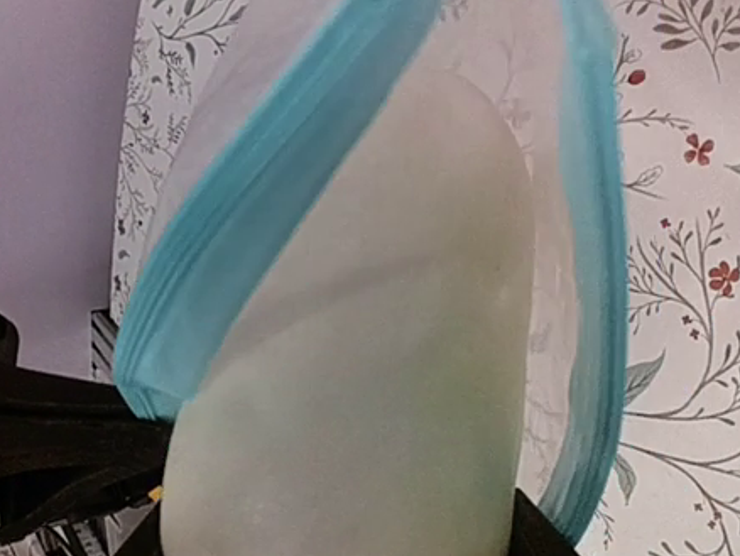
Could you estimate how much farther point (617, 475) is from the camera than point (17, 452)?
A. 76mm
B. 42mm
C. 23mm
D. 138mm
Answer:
D
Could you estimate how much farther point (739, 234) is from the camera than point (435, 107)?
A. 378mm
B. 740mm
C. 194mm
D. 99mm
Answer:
D
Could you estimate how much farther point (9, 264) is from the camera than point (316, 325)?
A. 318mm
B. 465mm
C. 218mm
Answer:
B
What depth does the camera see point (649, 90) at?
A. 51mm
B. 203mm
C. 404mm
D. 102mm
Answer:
B
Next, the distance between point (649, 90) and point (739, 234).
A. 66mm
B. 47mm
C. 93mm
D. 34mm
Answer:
A
